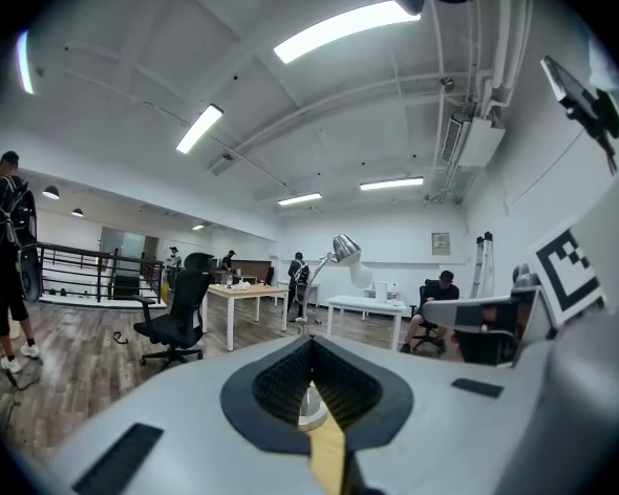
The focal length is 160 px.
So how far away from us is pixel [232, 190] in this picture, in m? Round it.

4.11

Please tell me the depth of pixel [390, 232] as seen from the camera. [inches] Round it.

153

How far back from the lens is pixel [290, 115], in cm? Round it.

212

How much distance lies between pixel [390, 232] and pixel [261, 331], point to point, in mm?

3761

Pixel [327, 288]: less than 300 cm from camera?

no

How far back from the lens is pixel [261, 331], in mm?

2387

